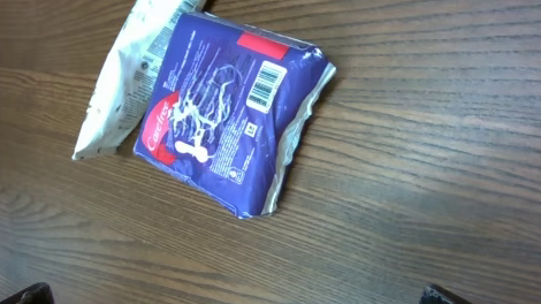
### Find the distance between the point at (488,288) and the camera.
about 251 millimeters

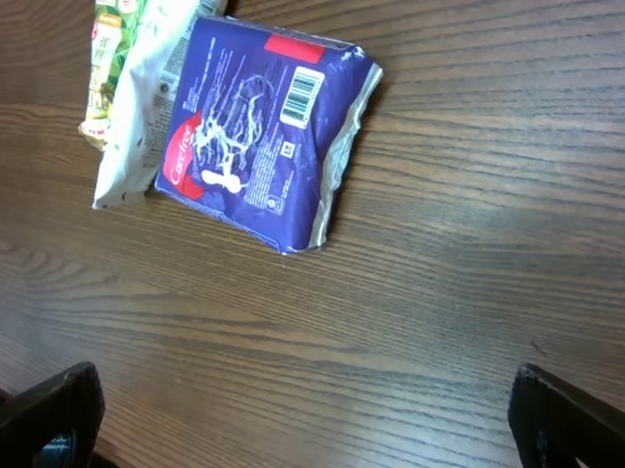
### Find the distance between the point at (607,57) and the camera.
about 224 millimeters

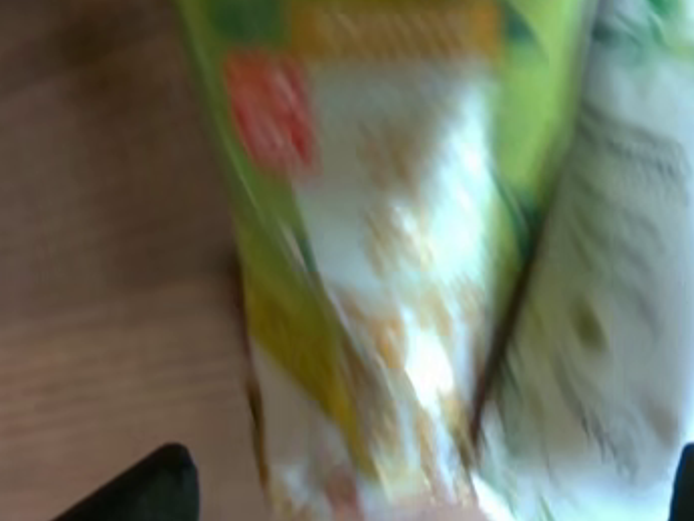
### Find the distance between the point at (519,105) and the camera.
about 80 millimeters

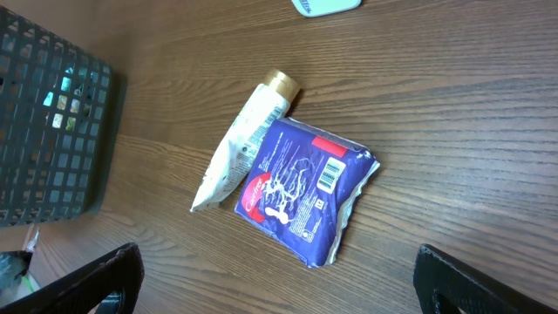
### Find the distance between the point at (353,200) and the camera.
about 303 millimeters

